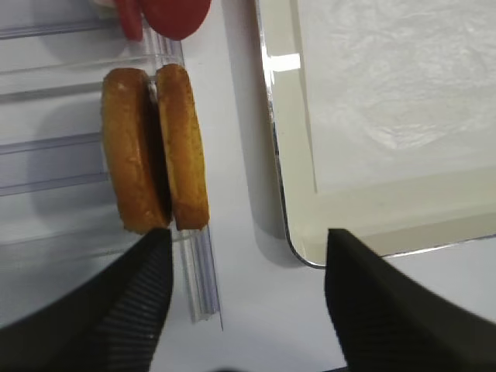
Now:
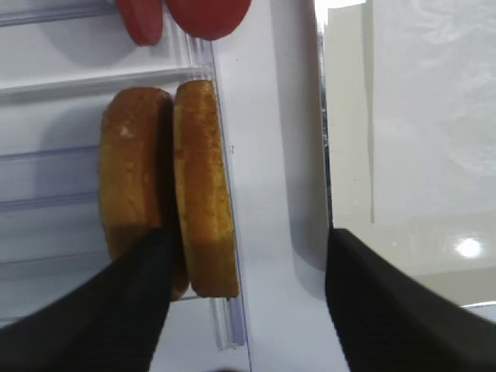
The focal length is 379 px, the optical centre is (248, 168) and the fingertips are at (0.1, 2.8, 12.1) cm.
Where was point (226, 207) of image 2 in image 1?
[197, 133]
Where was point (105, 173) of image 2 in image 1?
[107, 113]
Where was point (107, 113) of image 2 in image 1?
[106, 78]
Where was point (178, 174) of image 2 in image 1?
[162, 112]
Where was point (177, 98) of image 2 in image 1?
[157, 73]
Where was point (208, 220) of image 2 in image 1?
[185, 142]
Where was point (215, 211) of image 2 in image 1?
[190, 135]
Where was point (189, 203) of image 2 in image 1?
[171, 132]
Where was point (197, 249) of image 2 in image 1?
[177, 166]
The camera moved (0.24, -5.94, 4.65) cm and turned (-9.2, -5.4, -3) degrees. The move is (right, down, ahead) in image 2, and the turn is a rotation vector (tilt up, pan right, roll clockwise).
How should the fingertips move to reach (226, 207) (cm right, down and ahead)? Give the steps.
Match in image 1: (197, 133)
Lens distortion: small
Without the rotation = (197, 133) rotated by (9.2, 5.4, 3) degrees = (236, 69)
Parallax in y = 69 − 207 = -138 px
Pixels from centre = 69 − 168 = -99 px
Depth = (focal length × move down − pixels from centre × move ahead) / parallax = (379 × (-5.94) − (-99) × 4.65) / (-138) = (-2251.26 − (-460.35)) / (-138) = -1790.91 / (-138) = 13.0 cm
Right of the camera = (x − centre x) × depth / focal length = (226 − 248) × 13.0 / 379 = -0.8 cm
Down from the camera = (y − centre y) × depth / focal length = (207 − 168) × 13.0 / 379 = 1.3 cm
Offset = (right, down, depth) − fingertips = (-0.8, 1.3, 13.0) − (0.1, 2.8, 12.1) = (-0.9, -1.5, 0.9) cm
Would the fingertips close on that exact spot? maybe
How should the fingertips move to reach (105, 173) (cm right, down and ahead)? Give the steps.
Match in image 1: (107, 113)
Lens distortion: small
Without the rotation = (107, 113) rotated by (9.2, 5.4, 3) degrees = (147, 45)
Parallax in y = 45 − 173 = -128 px
Pixels from centre = 45 − 168 = -123 px
Depth = (focal length × move down − pixels from centre × move ahead) / parallax = (379 × (-5.94) − (-123) × 4.65) / (-128) = (-2251.26 − (-571.95)) / (-128) = -1679.31 / (-128) = 13.1 cm
Right of the camera = (x − centre x) × depth / focal length = (105 − 248) × 13.1 / 379 = -4.9 cm
Down from the camera = (y − centre y) × depth / focal length = (173 − 168) × 13.1 / 379 = 0.2 cm
Offset = (right, down, depth) − fingertips = (-4.9, 0.2, 13.1) − (0.1, 2.8, 12.1) = (-5.0, -2.6, 1.0) cm
Would the fingertips close on that exact spot? no
